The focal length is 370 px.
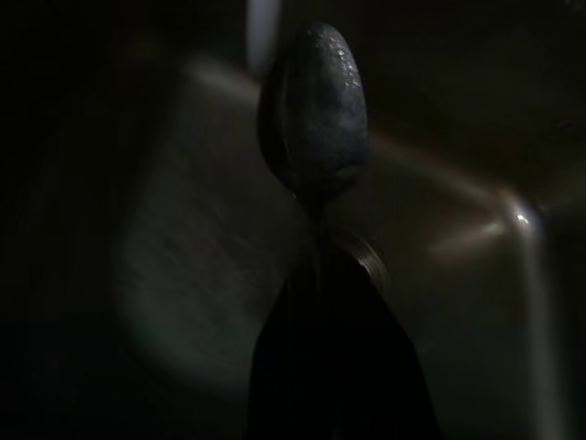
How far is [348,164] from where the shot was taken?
0.12 meters

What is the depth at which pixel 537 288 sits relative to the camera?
0.36 m

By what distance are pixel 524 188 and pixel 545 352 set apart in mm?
155

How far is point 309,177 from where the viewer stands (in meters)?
0.12

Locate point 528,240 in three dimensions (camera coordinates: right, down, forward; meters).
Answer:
(0.239, 0.027, 0.373)

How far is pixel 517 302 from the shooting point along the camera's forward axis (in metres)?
0.36

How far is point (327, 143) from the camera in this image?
0.12 metres

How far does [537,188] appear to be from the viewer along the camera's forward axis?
358mm

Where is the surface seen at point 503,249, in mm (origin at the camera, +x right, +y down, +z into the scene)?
(212, 36, 371)

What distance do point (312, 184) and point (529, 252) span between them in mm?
343

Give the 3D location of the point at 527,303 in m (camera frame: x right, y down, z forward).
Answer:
(0.230, 0.087, 0.359)

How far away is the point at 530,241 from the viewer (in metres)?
0.37

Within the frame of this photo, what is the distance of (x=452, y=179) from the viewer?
0.36m

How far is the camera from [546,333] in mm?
347
